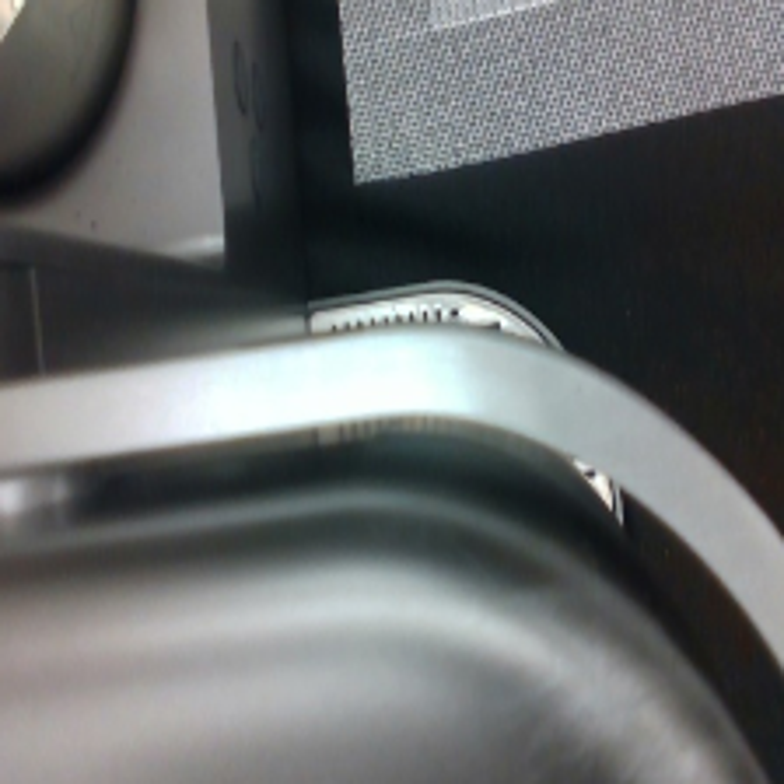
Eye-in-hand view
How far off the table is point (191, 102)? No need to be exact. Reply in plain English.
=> It's 0.13 m up.
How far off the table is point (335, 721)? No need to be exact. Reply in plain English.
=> Its height is 0.31 m.
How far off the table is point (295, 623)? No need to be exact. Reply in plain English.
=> Its height is 0.31 m.
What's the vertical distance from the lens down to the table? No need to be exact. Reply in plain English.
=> The camera is at 0.39 m.
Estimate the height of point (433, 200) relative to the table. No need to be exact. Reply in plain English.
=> It's 0.00 m up.
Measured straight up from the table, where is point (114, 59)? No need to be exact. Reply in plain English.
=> Its height is 0.13 m.
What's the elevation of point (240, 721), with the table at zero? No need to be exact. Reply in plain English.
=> It's 0.31 m up.
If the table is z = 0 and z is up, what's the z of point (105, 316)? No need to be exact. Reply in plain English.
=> Its height is 0.22 m.
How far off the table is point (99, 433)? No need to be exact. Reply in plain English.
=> It's 0.29 m up.
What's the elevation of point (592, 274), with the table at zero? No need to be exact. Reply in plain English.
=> Its height is 0.00 m.
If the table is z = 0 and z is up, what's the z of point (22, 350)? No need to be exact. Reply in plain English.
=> Its height is 0.25 m.
